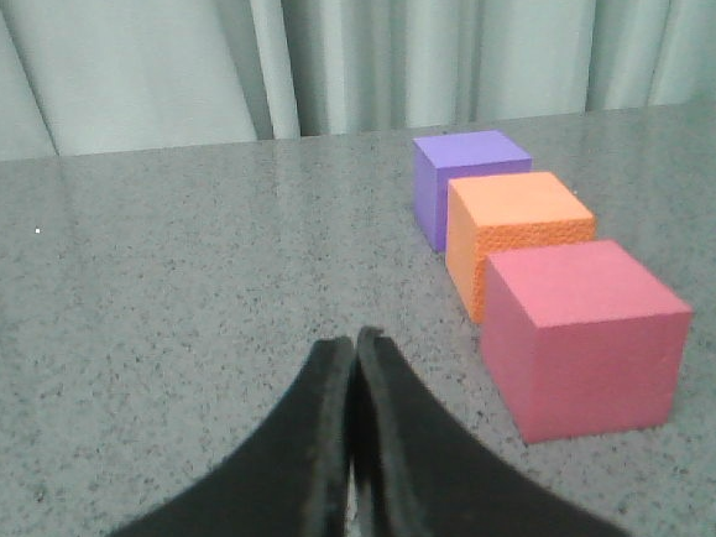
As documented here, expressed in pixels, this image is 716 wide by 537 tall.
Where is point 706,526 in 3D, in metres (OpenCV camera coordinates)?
(0.120, 0.088, 0.216)

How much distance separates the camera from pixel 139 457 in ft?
0.84

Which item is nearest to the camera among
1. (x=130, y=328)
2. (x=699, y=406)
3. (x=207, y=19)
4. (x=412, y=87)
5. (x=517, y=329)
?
(x=517, y=329)

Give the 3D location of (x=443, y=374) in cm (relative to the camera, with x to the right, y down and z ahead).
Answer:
(4.0, 5.0, 29.0)

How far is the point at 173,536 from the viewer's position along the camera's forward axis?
0.191 feet

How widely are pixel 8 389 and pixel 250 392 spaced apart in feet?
0.39

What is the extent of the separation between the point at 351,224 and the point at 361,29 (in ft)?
0.86

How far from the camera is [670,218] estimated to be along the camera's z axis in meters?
0.42

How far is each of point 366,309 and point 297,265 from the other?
69mm

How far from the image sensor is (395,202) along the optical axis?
46.5 centimetres

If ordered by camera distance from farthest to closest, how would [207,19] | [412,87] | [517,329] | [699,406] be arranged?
[412,87] → [207,19] → [699,406] → [517,329]

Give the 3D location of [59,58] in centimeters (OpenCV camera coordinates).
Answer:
(-28.1, -19.8, 56.4)

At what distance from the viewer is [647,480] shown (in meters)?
0.23

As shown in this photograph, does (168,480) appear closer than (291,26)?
Yes

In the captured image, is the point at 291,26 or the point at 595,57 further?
the point at 595,57

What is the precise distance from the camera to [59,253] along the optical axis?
1.376 ft

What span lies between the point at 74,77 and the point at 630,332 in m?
0.55

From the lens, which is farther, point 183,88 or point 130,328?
point 183,88

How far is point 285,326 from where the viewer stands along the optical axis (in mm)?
330

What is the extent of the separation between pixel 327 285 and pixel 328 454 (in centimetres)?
28.6

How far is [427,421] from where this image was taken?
3.41 inches

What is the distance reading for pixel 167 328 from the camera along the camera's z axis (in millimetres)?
335
